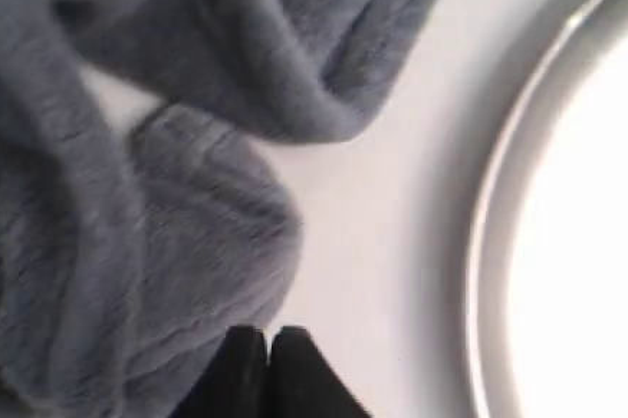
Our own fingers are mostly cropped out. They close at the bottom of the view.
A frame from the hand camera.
Q: how far r the fingers from the towel near 19,266
(in cm) A rough figure will do.
A: 9 centimetres
